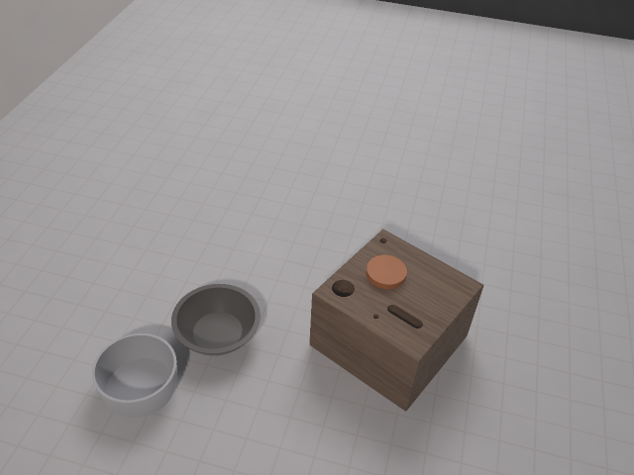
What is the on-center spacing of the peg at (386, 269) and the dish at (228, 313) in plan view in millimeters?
around 152 mm
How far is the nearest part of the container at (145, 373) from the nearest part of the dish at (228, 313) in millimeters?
around 11 mm
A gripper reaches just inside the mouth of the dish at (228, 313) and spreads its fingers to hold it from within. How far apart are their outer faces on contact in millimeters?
around 71 mm
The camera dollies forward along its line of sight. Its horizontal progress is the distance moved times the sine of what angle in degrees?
around 46 deg
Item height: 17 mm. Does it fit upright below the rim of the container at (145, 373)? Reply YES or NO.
YES
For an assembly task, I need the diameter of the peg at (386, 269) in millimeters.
around 35 mm
